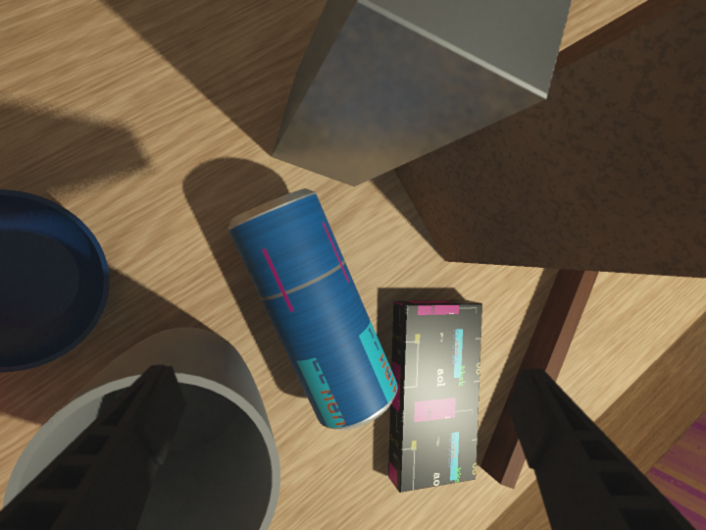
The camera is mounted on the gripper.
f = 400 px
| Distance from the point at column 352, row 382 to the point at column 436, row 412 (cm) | 8.6 centimetres |
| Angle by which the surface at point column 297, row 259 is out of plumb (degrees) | 85° |
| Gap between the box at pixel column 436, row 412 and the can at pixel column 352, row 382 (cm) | 1.0 centimetres |
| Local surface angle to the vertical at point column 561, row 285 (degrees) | 0° |
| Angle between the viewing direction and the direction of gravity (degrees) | 18° |
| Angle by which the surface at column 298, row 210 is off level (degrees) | 19° |
